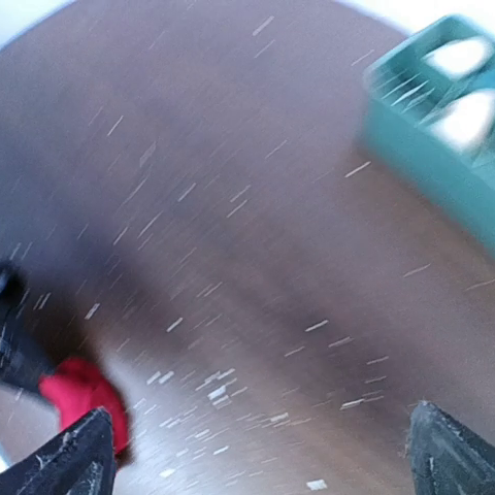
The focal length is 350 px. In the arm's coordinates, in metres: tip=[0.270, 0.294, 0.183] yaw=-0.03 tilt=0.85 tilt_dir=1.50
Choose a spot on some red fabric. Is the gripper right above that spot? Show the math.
Red fabric: at (77, 389)
Going straight down, the gripper lands at: (252, 414)
Offset right in the picture ≈ -0.128 m
Offset up in the picture ≈ 0.011 m
Picture right, in the arm's axes = (cos(yaw), sin(yaw)) = (cos(-0.03), sin(-0.03)) = (1.000, -0.030)
Picture up, in the arm's axes = (-sin(yaw), cos(yaw)) = (0.030, 1.000)
Move = offset right × picture right + offset up × picture up = -0.128 × (1.000, -0.030) + 0.011 × (0.030, 1.000) = (-0.128, 0.015) m
New position = tip + move = (0.270, 0.294) + (-0.128, 0.015) = (0.142, 0.309) m
Distance to move = √((-0.128)² + 0.015²) = 0.129 m
Lined up (within 0.02 m)? 0.129 ≥ 0.02, so no
